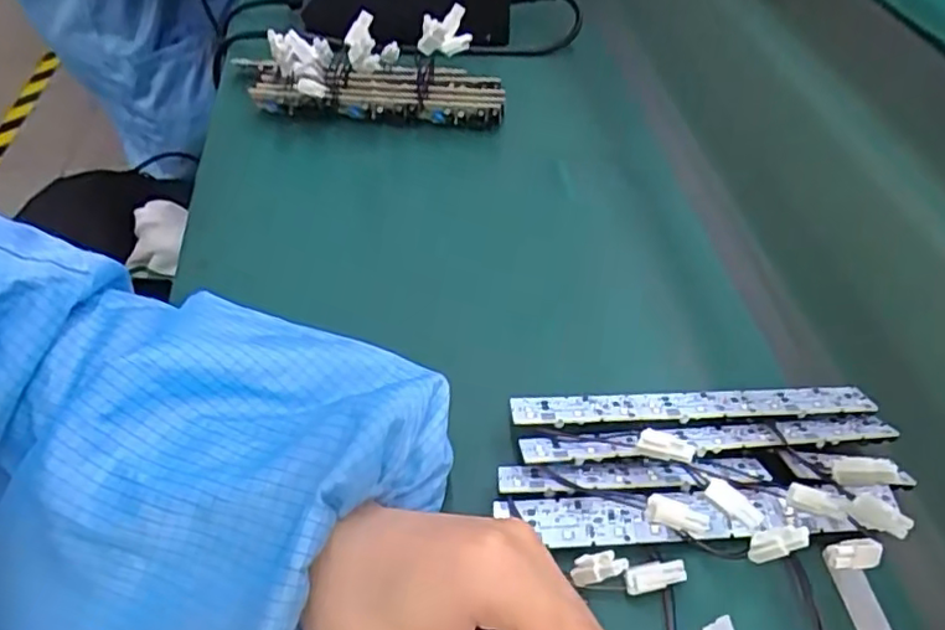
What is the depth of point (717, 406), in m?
0.368
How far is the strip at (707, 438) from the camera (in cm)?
35.4
